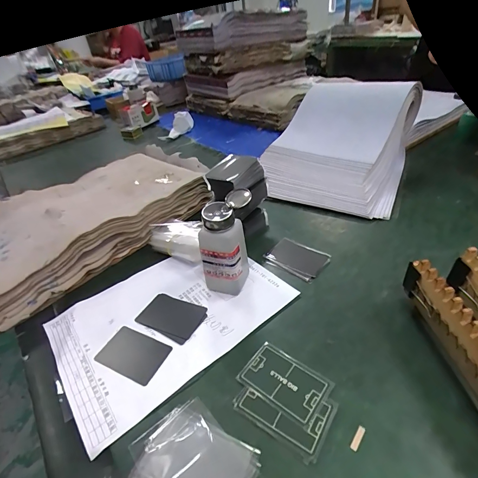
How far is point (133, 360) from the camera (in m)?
0.378
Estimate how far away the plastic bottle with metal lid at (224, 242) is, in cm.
42.0
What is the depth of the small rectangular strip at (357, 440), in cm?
27.8
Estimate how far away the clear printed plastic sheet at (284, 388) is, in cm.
32.6
